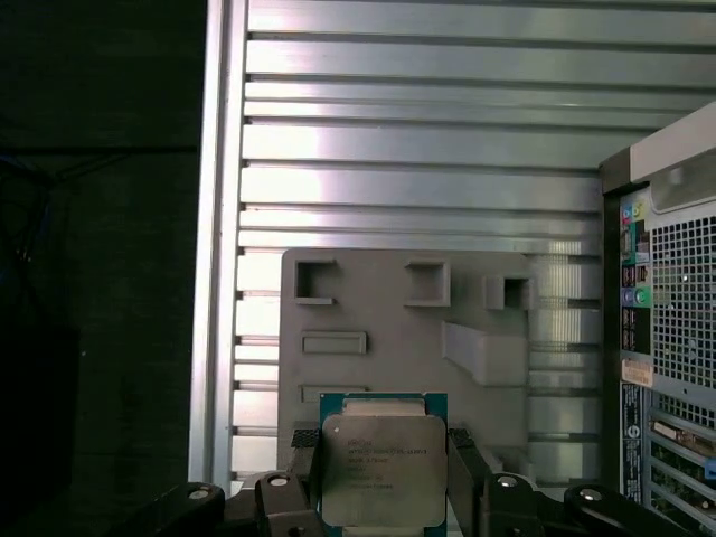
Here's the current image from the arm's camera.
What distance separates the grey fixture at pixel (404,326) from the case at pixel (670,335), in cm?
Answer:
20 cm
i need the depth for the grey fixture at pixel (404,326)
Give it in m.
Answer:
0.39 m
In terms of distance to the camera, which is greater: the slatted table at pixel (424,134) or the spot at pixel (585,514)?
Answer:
the slatted table at pixel (424,134)
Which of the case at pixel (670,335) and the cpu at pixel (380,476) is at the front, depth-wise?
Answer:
the cpu
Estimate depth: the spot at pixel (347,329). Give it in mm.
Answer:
387 mm
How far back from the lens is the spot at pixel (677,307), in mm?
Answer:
312 mm
